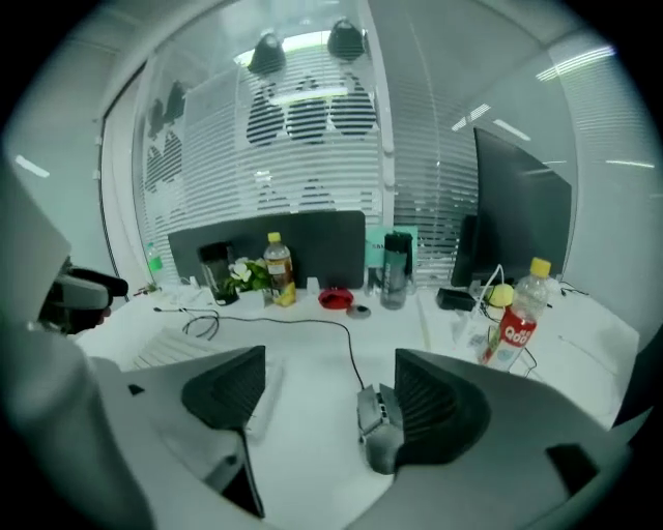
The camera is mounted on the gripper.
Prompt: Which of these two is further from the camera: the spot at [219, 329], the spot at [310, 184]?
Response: Of the spot at [219, 329] and the spot at [310, 184], the camera is farther from the spot at [310, 184].

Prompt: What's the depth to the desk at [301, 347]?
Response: From the look of it, the desk at [301, 347] is 0.301 m from the camera.

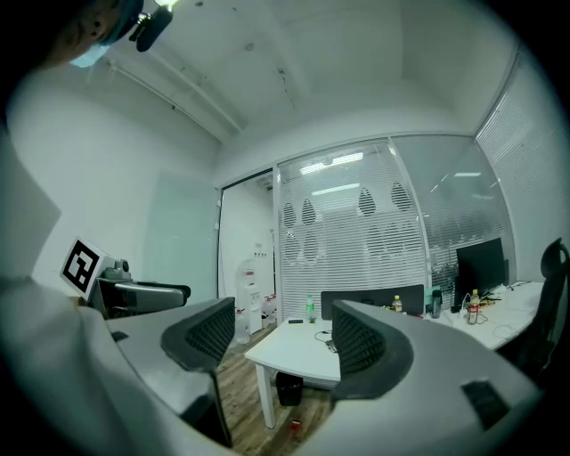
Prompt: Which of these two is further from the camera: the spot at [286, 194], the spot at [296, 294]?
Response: Of the spot at [286, 194] and the spot at [296, 294], the camera is farther from the spot at [286, 194].

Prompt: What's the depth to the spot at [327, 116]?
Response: From the look of it, the spot at [327, 116] is 1.286 m from the camera.

